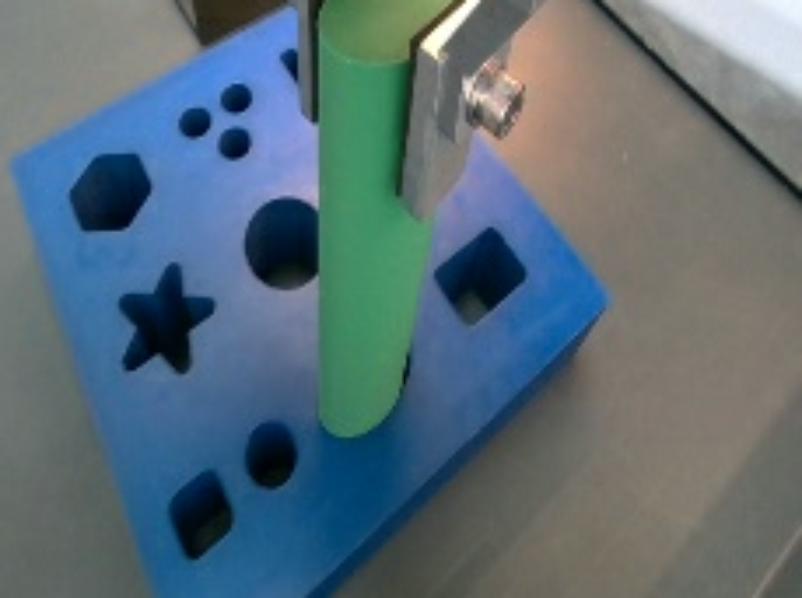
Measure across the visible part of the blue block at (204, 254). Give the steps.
Physical size ≈ 23.6 cm
Opposite edges: (91, 117), (412, 505)
Size in pixels = √((412 - 91)² + (505 - 117)²) = 504 px
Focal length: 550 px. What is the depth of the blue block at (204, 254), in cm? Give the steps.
Distance = focal length · physical size / size in pixels = 550 · 23.6 / 504 = 25.8 cm
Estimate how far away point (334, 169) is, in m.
0.15
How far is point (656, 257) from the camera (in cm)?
34.7
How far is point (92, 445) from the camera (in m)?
0.29
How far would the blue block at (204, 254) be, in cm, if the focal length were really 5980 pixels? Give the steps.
Distance = focal length · physical size / size in pixels = 5980 · 23.6 / 504 = 280.0 cm
